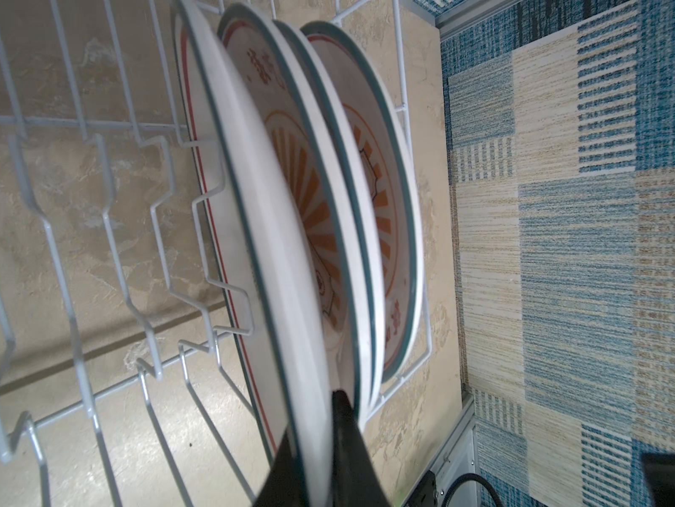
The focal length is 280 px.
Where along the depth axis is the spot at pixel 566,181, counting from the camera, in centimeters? Maybe 47.6 centimeters.
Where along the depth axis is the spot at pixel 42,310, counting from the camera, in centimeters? Maybe 16.1 centimeters.
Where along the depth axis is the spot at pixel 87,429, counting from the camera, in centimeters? Maybe 17.8 centimeters.
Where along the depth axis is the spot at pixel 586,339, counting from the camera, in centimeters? Maybe 50.2 centimeters.
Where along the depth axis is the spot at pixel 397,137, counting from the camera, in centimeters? Maybe 9.3 centimeters.
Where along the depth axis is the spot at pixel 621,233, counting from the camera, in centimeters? Maybe 44.6 centimeters.
